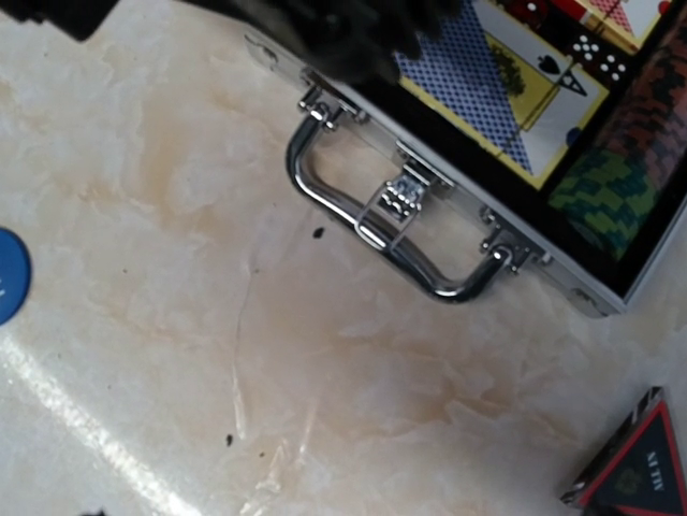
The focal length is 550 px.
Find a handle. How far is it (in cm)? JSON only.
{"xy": [399, 198], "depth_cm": 22.3}
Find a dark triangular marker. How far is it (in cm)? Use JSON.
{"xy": [633, 477], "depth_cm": 21.5}
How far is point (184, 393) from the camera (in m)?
0.227
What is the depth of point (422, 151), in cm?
21.5
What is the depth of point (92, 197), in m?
0.241
